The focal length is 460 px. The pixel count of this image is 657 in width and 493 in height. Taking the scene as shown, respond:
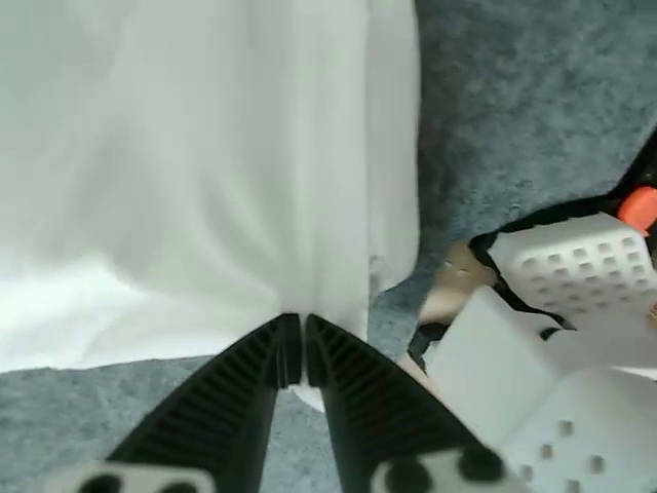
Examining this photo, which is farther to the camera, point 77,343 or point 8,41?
point 77,343

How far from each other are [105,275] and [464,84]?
135mm

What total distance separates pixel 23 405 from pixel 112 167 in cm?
10.0

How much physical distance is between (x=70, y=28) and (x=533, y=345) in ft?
0.530

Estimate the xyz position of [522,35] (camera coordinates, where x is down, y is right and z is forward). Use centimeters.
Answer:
(-7.0, 6.4, 15.2)

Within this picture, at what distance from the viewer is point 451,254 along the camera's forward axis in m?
0.191

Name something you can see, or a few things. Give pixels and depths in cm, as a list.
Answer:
- white cloth [206, 165]: 15.2 cm

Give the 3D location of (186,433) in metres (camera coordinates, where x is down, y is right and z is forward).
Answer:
(0.038, -0.029, 0.095)

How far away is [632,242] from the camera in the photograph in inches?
7.09

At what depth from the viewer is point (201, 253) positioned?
162 mm

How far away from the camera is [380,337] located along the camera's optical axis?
0.645 feet

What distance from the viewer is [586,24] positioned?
0.509 ft

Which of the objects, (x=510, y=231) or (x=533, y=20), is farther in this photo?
(x=510, y=231)

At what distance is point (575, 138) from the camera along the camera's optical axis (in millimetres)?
174

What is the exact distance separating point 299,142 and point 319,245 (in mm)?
36

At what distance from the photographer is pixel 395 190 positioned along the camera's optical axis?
0.558 ft

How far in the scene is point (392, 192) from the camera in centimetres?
17.0

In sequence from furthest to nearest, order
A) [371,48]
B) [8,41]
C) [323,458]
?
[323,458]
[371,48]
[8,41]
